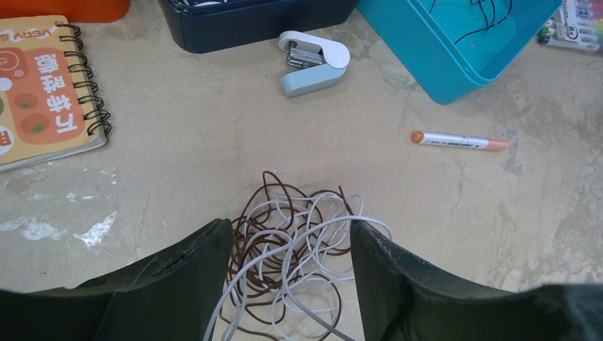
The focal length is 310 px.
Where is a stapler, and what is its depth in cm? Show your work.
Position in the image: (317, 55)
Opposite edges: (287, 64), (349, 59)
Apparent size = sqrt((349 - 287)**2 + (64 - 59)**2) = 62 px
Real size ~ 5.7 cm
Depth = focal length * real size / apparent size = 310 * 5.7 / 62 = 28.5 cm
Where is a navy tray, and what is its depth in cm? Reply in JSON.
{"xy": [212, 28], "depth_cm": 24.2}
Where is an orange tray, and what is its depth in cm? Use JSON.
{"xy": [84, 14], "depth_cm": 24.0}
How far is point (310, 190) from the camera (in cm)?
28.2
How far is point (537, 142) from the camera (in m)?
0.376
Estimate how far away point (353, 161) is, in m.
0.299
